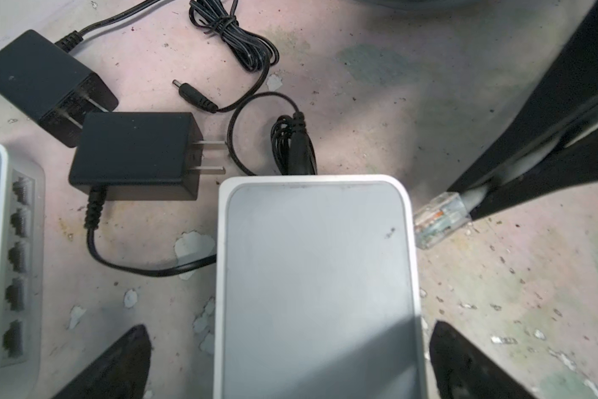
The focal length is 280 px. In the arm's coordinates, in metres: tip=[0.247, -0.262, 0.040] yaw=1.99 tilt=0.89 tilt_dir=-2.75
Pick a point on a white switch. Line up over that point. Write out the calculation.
White switch: pixel (318, 289)
Going straight down, the gripper lands at: (285, 336)
Gap right in the image ~ 0.011 m
Gap up in the image ~ 0.013 m
Image right, in the arm's axes = (cos(yaw), sin(yaw)) = (cos(1.99), sin(1.99)) = (-0.407, 0.913)
Image up, in the arm's axes = (-sin(yaw), cos(yaw)) = (-0.913, -0.407)
Move = gap right * image right + gap up * image up = 0.011 * (-0.407, 0.913) + 0.013 * (-0.913, -0.407) = (-0.016, 0.005) m
Goal = tip + move = (0.247, -0.262) + (-0.016, 0.005) = (0.231, -0.257) m
Distance to move = sqrt((-0.016)**2 + 0.005**2) = 0.017 m
Lined up to begin with (within 0.02 m)? 0.017 < 0.02, so yes
